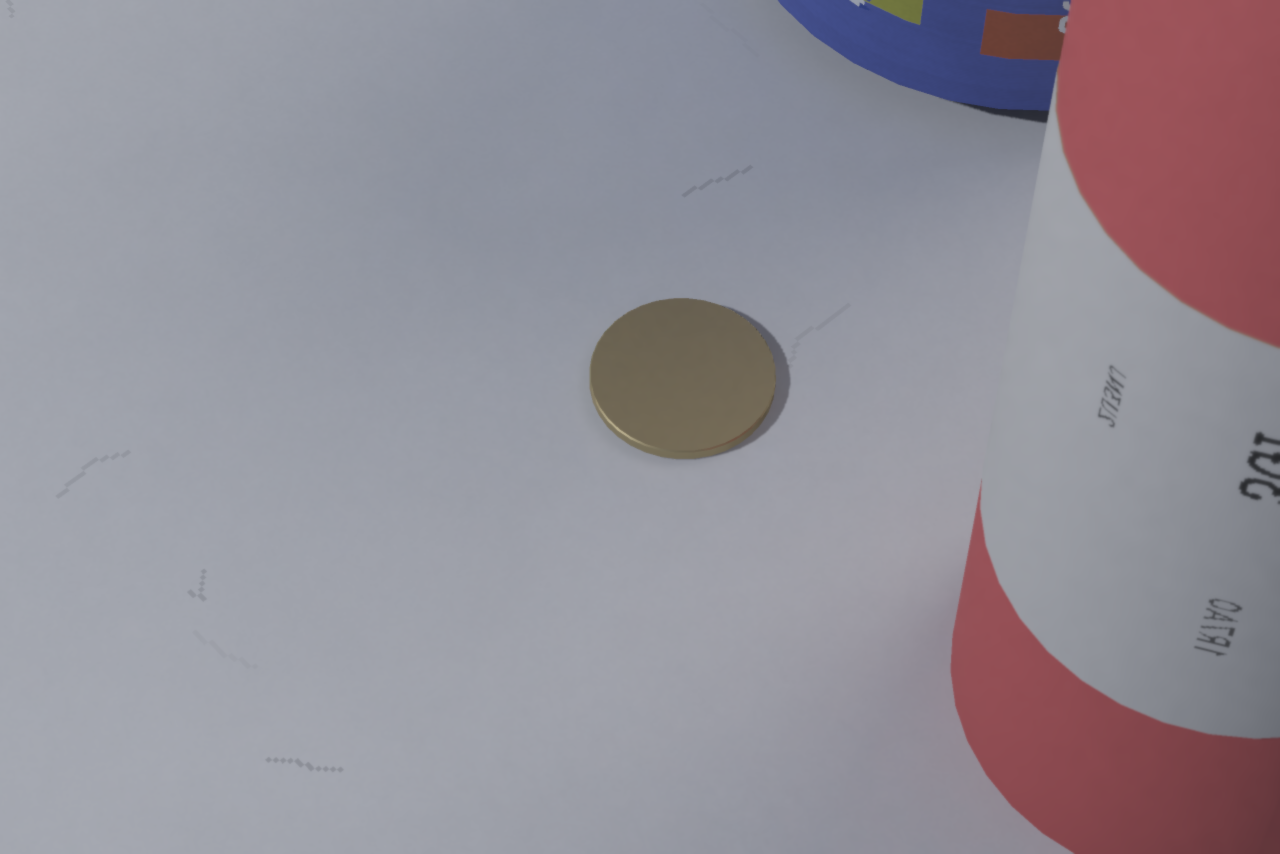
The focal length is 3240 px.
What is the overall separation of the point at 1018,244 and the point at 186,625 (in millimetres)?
128

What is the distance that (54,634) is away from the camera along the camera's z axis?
41.9cm

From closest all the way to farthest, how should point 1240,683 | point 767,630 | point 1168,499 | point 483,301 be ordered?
point 1168,499, point 1240,683, point 767,630, point 483,301

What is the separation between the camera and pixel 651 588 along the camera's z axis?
423mm

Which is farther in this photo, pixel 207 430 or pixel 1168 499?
pixel 207 430

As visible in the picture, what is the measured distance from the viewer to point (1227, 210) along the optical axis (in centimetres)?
29.4

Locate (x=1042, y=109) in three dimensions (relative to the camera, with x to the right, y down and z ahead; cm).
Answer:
(5.7, -4.5, 46.0)

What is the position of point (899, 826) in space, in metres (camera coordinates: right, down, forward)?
(0.032, 0.050, 0.405)

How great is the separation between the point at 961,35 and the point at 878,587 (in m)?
0.080

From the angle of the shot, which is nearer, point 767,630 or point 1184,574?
point 1184,574

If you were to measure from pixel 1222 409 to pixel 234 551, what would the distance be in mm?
156

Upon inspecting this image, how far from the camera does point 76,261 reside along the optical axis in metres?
0.451

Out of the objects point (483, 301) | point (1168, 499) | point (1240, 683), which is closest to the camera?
point (1168, 499)

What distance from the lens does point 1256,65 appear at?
0.928ft

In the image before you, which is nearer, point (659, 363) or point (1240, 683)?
point (1240, 683)

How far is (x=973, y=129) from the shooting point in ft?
1.528

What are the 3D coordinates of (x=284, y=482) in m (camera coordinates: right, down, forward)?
(-0.047, 0.007, 0.432)

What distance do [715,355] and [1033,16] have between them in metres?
0.064

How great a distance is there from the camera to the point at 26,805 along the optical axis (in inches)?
15.95

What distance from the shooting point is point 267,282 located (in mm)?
450

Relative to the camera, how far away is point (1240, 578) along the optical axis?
13.36 inches

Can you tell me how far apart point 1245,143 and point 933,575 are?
146 millimetres

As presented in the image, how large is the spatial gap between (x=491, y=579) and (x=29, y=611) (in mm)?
60
